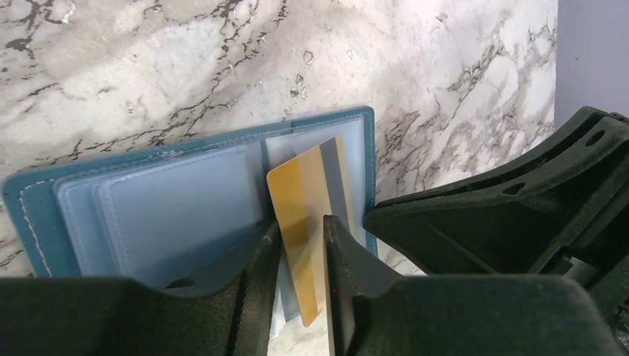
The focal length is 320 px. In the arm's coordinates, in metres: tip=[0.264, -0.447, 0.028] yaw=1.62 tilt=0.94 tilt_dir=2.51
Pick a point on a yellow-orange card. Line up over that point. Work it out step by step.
Yellow-orange card: at (300, 193)
Where the gripper would land: (296, 219)
Offset right in the picture ≈ 0.004 m
Offset up in the picture ≈ 0.012 m
Picture right, in the arm's axes = (cos(yaw), sin(yaw)) = (cos(1.62), sin(1.62)) = (-0.049, 0.999)
Picture up, in the arm's axes = (-sin(yaw), cos(yaw)) = (-0.999, -0.049)
Move = offset right × picture right + offset up × picture up = 0.004 × (-0.049, 0.999) + 0.012 × (-0.999, -0.049) = (-0.012, 0.003) m
New position = tip + move = (0.264, -0.447) + (-0.012, 0.003) = (0.252, -0.444) m
Distance to move = √((-0.012)² + 0.003²) = 0.012 m
Lined up before the move (within 0.02 m)? 0.012 < 0.02, so yes
